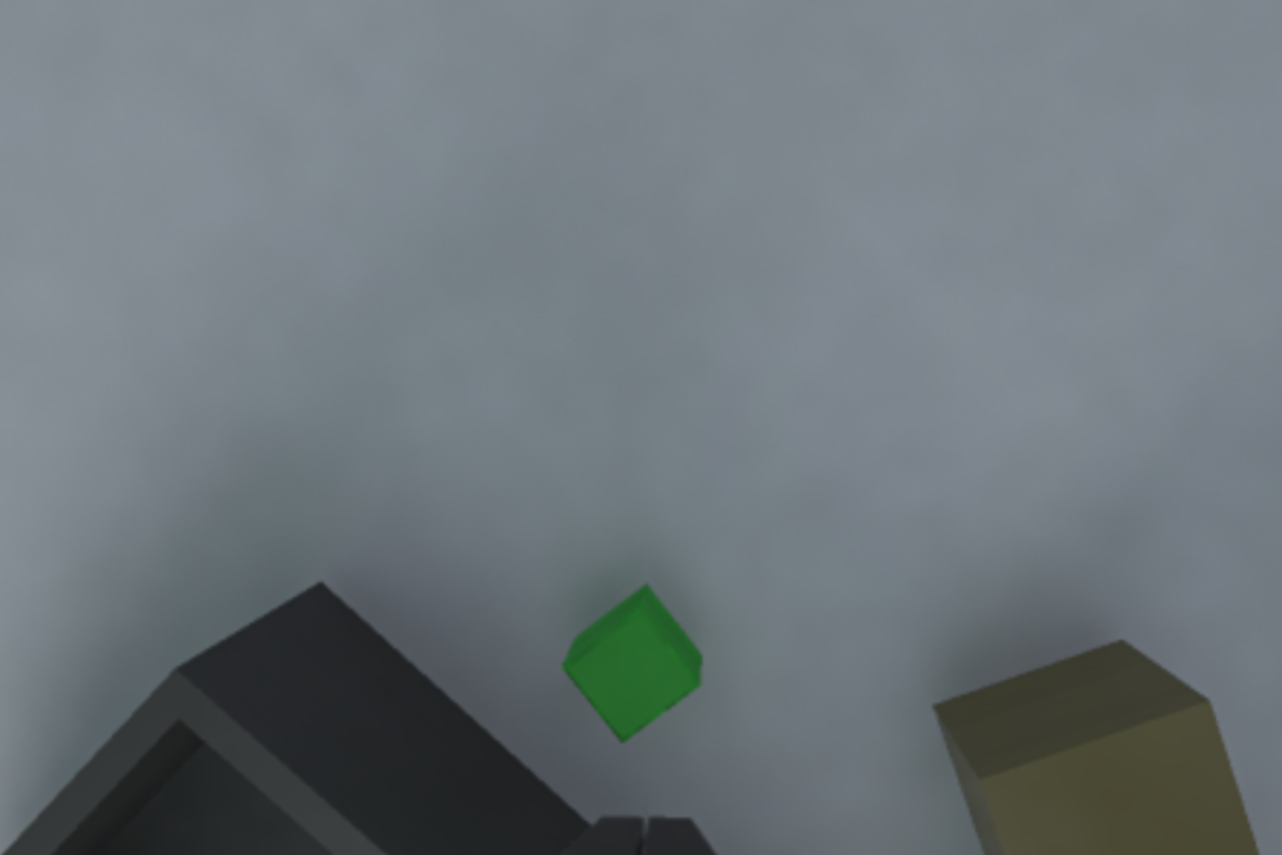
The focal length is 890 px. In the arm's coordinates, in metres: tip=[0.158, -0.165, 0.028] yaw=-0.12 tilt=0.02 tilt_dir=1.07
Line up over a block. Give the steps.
Block: pixel (635, 664)
Where the gripper would land: (669, 657)
Error right in the image ≈ -0.008 m
Error up in the image ≈ -0.002 m
Image right, in the arm's axes = (cos(yaw), sin(yaw)) = (cos(-0.12), sin(-0.12)) = (0.993, -0.120)
Image up, in the arm's axes = (-sin(yaw), cos(yaw)) = (0.120, 0.993)
Move = error right × image right + error up × image up = -0.008 × (0.993, -0.120) + (-0.002) × (0.120, 0.993) = (-0.008, -0.001) m
Target = tip + move = (0.158, -0.165) + (-0.008, -0.001) = (0.150, -0.166) m
Length of the move = √((-0.008)² + (-0.001)²) = 0.008 m
Already lined up (within 0.02 m)? 0.008 < 0.02, so yes
